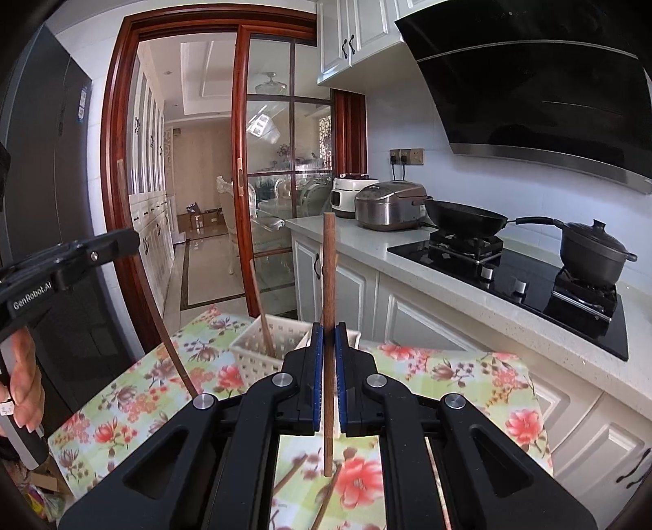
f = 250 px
Checking: how far is the surface at (505, 402) from the surface at (506, 220)? Round it. approx. 23 inches
Are the camera and the surface at (344, 317) separated by more than 60 inches? nope
What's the depth of the surface at (488, 133) in this frame? Round it. approx. 28 inches
What is the range offset of the surface at (506, 220) behind the surface at (379, 430)? Round it. approx. 23 inches
From the camera's viewpoint, is the surface at (153, 431) closer in than the surface at (409, 221)? yep
